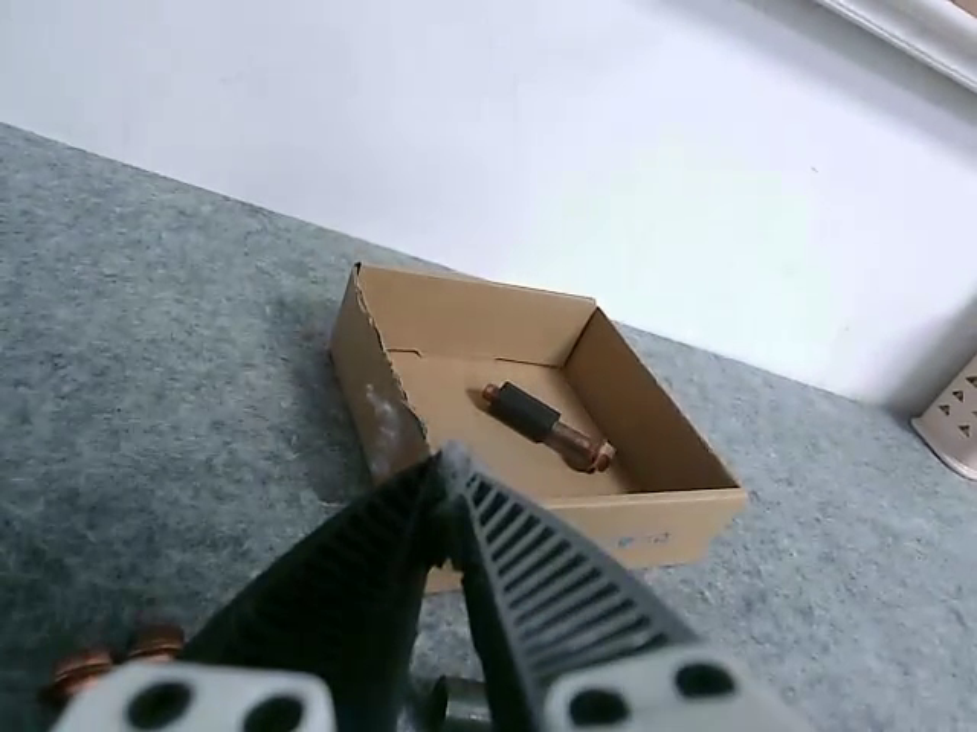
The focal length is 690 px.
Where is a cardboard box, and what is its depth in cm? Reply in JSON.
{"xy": [419, 343], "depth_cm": 37.3}
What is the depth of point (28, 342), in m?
0.278
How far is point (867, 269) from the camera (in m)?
0.528
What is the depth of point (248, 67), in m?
0.395
